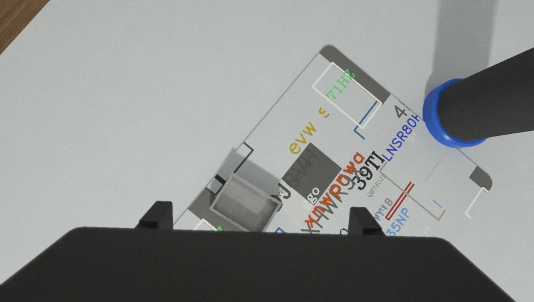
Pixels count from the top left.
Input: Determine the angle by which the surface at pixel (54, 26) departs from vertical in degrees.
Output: 90
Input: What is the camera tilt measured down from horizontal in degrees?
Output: 80
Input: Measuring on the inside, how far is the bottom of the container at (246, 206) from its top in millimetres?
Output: 19
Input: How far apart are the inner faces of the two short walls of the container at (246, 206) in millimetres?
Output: 61
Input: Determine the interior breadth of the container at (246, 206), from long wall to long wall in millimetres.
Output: 43
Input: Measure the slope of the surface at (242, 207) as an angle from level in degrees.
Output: 0
